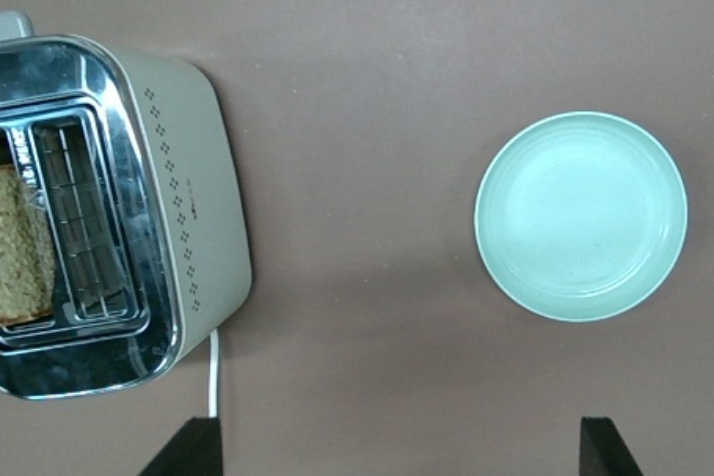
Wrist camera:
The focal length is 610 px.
| vertical error from the gripper axis to the toaster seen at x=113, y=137, wrist view (cm) | up 8.3 |
| fingertip plane to the toaster (cm) | 24.8 |
| required lateral move for the pale green plate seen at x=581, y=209 | right |
| remaining gripper advance to the pale green plate (cm) | 42.4 |
| the toaster horizontal offset from tool tip (cm) | left 21.0 |
